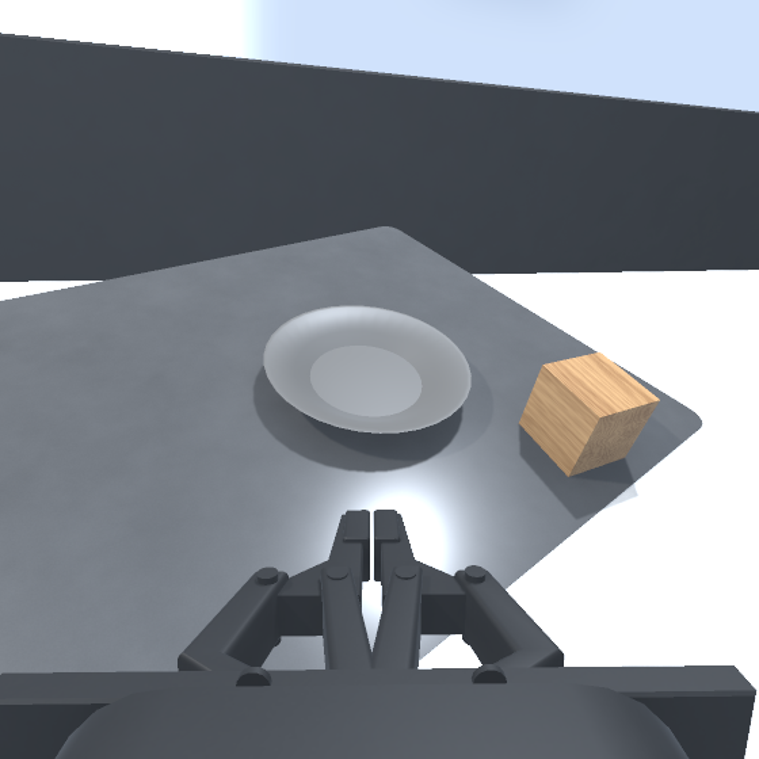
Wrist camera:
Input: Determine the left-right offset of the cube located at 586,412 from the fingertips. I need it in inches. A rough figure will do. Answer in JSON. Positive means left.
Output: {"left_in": -5}
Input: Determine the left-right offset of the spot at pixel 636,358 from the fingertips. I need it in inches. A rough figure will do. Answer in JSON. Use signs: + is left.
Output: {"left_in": -9}
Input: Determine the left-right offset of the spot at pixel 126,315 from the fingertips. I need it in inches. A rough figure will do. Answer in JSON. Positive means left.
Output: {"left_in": 7}
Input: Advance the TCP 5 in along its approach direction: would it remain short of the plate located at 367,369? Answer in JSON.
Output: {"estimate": true}
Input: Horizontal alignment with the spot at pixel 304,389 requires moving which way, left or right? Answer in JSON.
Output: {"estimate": "left"}
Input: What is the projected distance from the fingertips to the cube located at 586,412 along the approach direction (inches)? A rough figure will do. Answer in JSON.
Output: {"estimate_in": 6}
